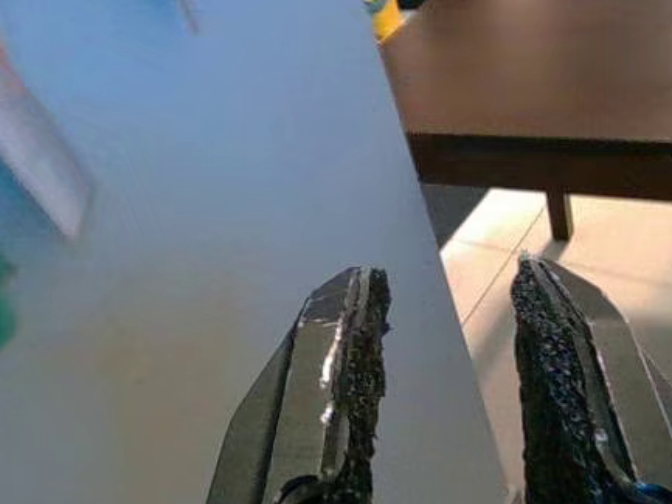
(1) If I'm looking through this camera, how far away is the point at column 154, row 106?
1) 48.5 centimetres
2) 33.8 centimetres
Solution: 2
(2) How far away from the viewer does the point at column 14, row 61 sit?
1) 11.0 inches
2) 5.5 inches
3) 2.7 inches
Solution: 1
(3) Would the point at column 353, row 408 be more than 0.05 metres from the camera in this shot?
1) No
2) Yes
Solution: 2
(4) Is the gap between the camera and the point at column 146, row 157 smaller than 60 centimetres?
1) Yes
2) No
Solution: 1
